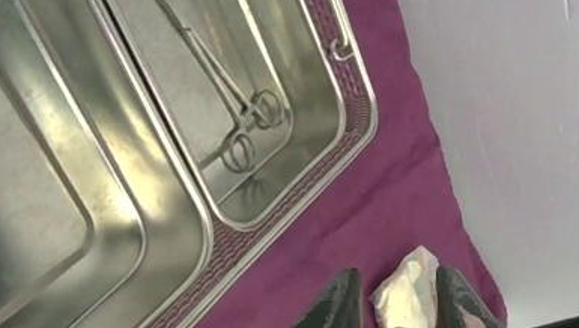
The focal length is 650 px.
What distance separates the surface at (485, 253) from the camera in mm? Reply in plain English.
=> Somewhere near 791 mm.
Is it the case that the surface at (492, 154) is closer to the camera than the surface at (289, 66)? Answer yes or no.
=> no
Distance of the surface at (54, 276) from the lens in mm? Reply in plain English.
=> The depth is 335 mm.
